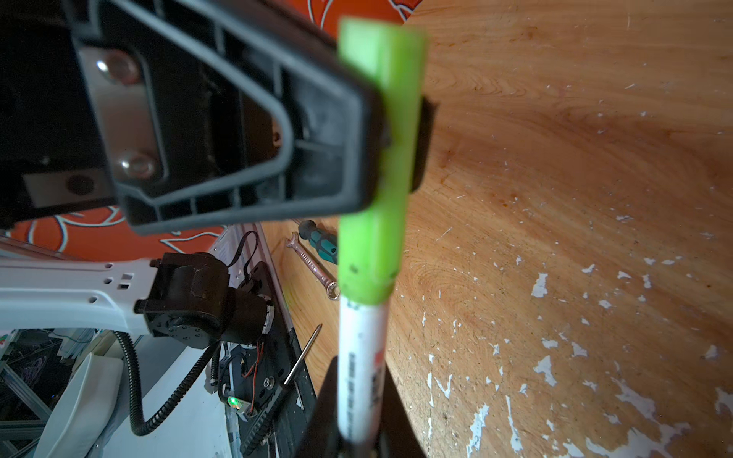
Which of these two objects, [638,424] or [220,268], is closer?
[638,424]

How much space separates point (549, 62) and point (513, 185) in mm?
153

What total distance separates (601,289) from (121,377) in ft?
2.840

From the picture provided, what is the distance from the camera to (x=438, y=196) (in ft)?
0.977

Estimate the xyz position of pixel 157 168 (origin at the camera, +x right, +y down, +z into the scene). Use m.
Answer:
(-0.052, -0.013, 0.066)

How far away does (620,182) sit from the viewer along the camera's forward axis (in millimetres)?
203

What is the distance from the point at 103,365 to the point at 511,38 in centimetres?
95.2

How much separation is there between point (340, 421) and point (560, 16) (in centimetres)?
44.2

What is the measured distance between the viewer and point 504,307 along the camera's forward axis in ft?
0.697

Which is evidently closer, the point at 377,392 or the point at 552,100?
the point at 377,392

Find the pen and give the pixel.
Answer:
(363, 348)

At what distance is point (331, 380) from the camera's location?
78 mm

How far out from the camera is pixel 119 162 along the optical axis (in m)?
0.065

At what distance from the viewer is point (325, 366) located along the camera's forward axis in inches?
11.31

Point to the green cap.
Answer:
[375,237]

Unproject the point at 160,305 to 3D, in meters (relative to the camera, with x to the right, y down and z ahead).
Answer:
(-0.198, 0.079, 0.258)

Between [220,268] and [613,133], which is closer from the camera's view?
[613,133]

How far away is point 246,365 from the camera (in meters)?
0.348

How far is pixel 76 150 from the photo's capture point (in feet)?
0.234
